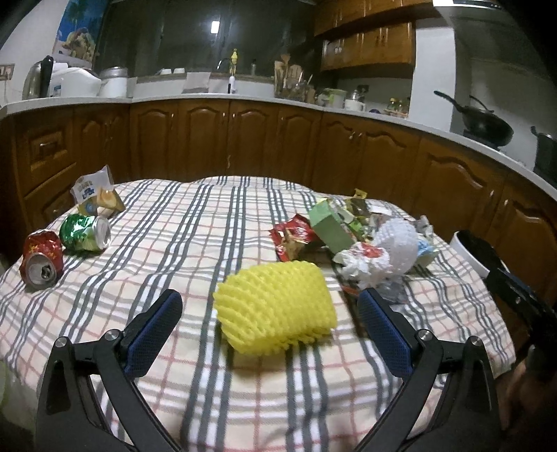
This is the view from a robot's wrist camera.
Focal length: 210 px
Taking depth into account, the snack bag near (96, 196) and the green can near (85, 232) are 9 centimetres apart.
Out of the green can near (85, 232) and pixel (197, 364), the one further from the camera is the green can near (85, 232).
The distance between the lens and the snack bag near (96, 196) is 28 centimetres.
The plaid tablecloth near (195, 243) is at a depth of 30 centimetres.
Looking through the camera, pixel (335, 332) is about 19 centimetres away.
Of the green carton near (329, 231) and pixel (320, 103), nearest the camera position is the green carton near (329, 231).
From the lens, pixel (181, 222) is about 34 centimetres away.
